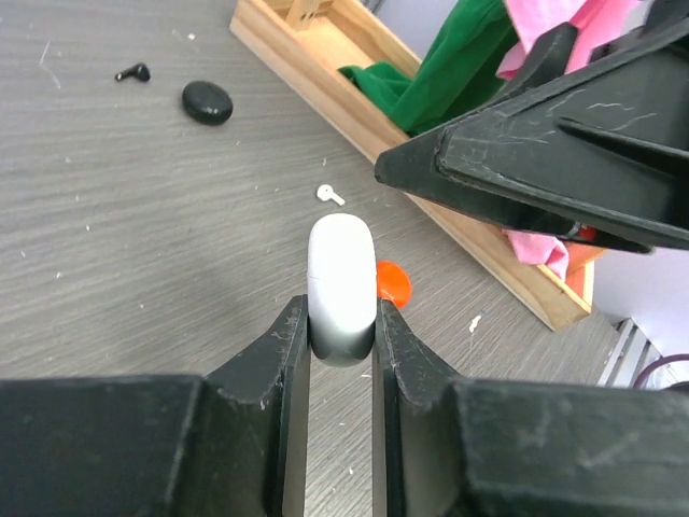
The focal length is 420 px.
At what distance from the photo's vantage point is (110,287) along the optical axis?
0.932ft

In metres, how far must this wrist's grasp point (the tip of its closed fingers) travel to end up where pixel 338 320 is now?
0.033

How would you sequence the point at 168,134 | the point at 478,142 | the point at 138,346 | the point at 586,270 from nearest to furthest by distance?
1. the point at 478,142
2. the point at 138,346
3. the point at 168,134
4. the point at 586,270

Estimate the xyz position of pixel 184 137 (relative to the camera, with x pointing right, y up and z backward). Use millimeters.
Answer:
(-149, 114, -391)

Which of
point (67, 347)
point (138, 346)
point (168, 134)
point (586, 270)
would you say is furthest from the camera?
point (586, 270)

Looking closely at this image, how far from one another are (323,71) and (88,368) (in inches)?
15.73

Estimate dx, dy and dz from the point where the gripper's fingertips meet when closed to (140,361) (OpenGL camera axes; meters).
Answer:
(-0.129, -0.048, -0.119)

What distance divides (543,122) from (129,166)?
0.326m

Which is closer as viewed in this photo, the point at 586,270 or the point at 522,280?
the point at 522,280

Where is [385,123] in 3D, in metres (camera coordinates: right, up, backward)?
(0.048, 0.160, -0.495)

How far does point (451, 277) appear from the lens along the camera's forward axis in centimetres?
48.6

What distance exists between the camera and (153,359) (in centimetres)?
27.4

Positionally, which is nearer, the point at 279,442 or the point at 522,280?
the point at 279,442

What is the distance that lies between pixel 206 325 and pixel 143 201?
0.375ft

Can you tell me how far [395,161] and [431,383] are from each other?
0.415ft

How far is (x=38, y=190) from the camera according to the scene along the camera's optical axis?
294 millimetres

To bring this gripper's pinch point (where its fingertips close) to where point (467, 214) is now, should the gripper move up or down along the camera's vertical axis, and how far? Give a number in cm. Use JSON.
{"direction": "up", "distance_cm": 3.8}

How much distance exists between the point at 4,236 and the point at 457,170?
29.1 centimetres

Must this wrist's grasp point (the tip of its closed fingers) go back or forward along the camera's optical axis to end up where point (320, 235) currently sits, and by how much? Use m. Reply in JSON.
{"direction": "back", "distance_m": 0.023}

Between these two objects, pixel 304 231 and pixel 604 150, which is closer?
pixel 604 150

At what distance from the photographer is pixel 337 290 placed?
0.379 feet

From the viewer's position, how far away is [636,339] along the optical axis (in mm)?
647

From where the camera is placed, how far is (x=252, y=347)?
0.319 feet

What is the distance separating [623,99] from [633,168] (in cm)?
2.0

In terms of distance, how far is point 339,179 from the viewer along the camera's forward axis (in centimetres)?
47.7

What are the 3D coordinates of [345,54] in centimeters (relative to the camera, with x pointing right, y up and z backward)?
(0.0, 31.4, -64.2)

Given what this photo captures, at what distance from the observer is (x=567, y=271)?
576mm
